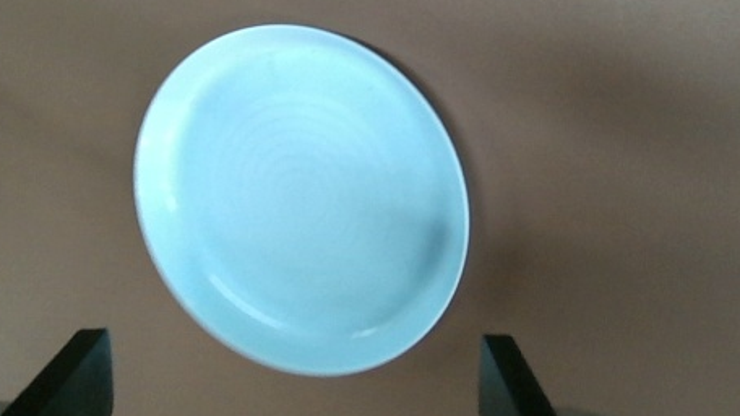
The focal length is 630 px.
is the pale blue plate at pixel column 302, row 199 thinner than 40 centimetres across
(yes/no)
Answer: yes
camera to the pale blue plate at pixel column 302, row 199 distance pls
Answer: 13.1 inches
